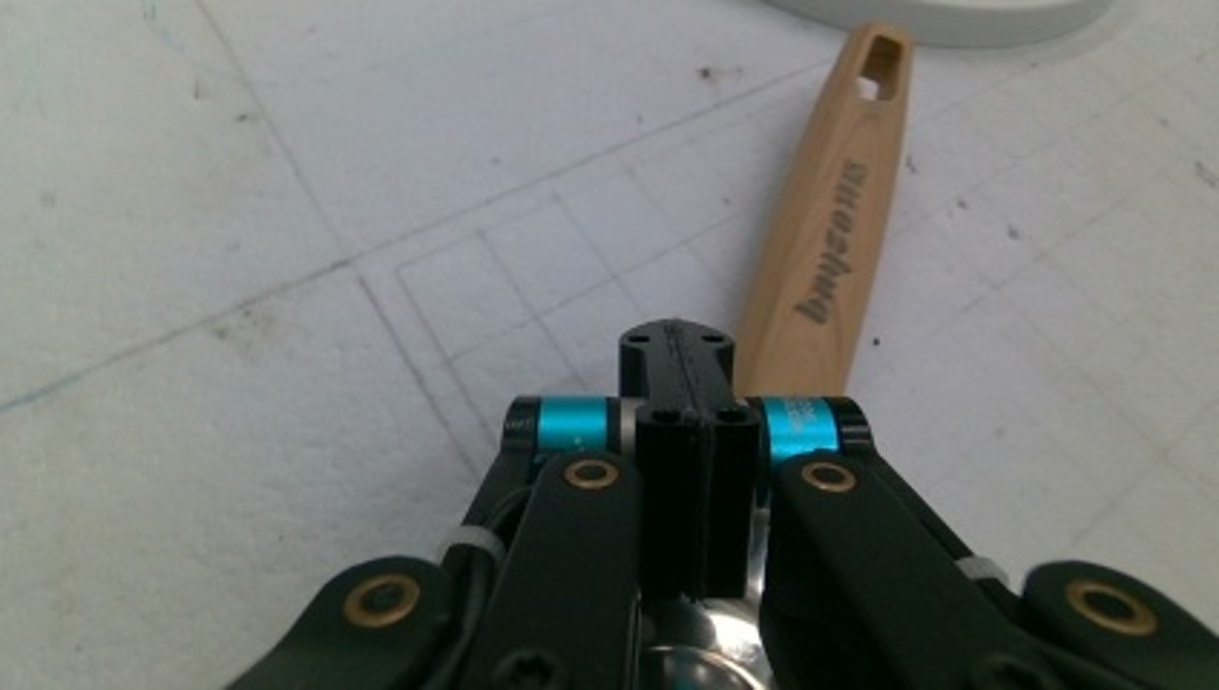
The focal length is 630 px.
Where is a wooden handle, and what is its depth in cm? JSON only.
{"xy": [797, 332], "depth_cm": 11.6}
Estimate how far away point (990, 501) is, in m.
0.126
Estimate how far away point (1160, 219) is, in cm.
17.0
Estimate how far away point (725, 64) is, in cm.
17.6
